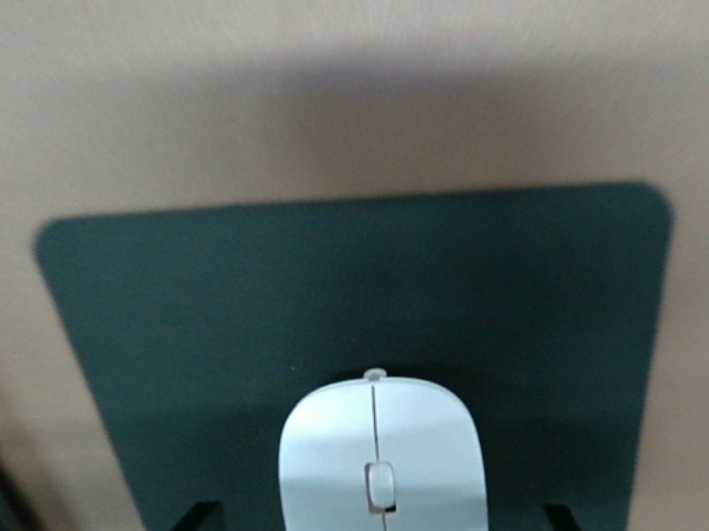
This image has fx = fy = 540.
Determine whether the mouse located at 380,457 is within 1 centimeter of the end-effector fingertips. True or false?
False

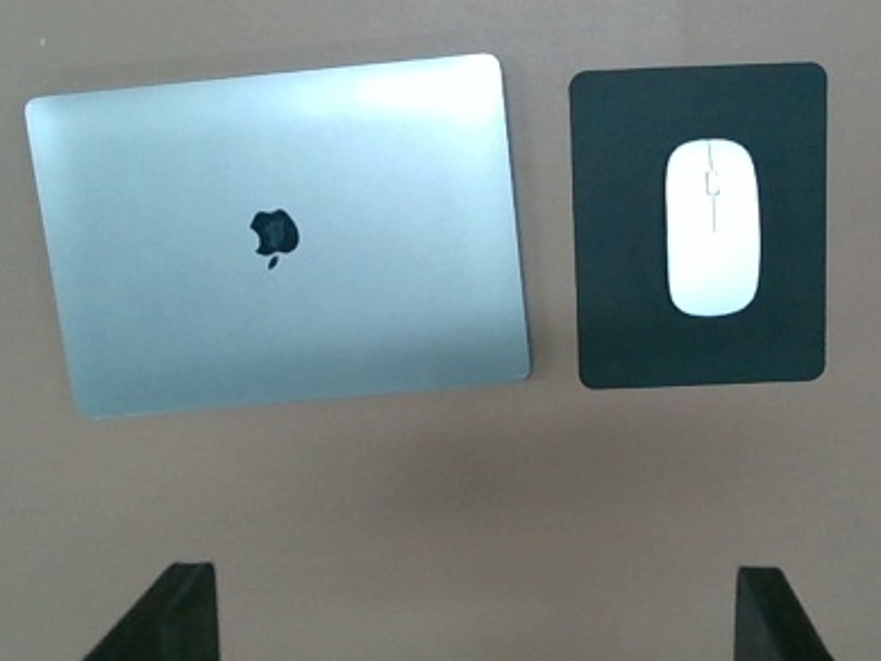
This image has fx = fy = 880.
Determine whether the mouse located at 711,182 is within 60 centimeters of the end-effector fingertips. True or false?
True

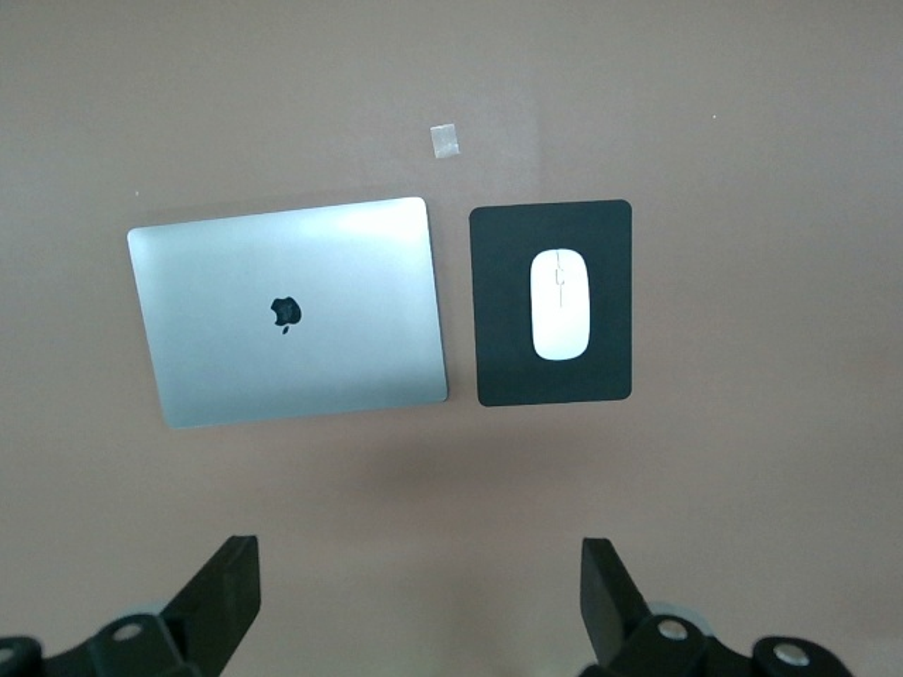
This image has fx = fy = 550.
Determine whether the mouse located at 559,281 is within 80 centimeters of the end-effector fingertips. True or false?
True

